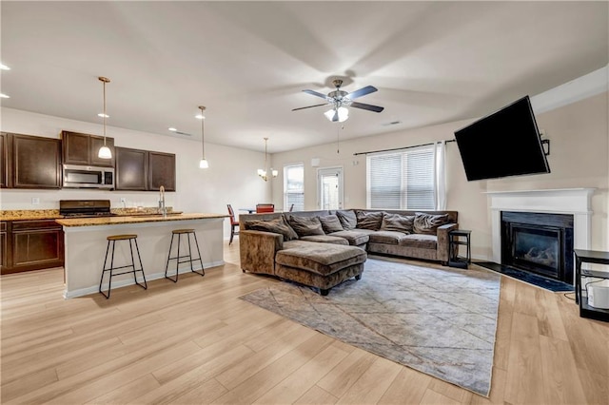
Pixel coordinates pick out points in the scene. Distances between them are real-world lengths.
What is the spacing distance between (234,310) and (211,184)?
4982 millimetres

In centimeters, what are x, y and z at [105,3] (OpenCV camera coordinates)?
(-153, -153, 206)

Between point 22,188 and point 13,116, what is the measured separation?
120cm

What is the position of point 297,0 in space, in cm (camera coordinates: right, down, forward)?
(-5, -154, 204)

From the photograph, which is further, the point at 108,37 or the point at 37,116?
the point at 37,116

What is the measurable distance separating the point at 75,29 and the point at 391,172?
18.5 ft

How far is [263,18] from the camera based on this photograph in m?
2.24

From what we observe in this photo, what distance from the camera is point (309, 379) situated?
177 centimetres

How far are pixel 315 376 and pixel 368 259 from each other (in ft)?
12.0

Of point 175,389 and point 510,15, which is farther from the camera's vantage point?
point 510,15

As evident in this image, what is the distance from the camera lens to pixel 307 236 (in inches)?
195

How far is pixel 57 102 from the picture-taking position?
13.4ft

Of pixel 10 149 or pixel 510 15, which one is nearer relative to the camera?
pixel 510 15

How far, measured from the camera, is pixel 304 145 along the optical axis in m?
7.61

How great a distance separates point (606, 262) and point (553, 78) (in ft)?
7.60

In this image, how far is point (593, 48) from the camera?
2689mm

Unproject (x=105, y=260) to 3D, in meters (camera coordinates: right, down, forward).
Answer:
(-2.60, 0.76, 3.49)

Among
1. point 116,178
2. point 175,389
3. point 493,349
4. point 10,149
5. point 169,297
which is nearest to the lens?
point 175,389

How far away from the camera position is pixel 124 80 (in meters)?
3.36

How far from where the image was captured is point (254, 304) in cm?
300

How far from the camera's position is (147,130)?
5.81 m

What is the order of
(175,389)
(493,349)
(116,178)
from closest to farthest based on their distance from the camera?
1. (175,389)
2. (493,349)
3. (116,178)

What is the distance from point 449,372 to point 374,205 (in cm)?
485
